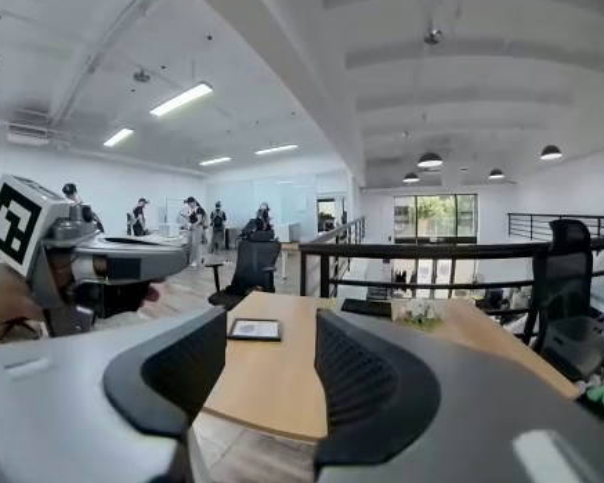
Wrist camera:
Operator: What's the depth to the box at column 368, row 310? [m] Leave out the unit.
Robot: 0.85
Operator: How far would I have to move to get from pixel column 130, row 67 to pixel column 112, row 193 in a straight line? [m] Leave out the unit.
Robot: 3.69
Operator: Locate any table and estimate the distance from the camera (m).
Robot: column 270, row 384, 0.54 m
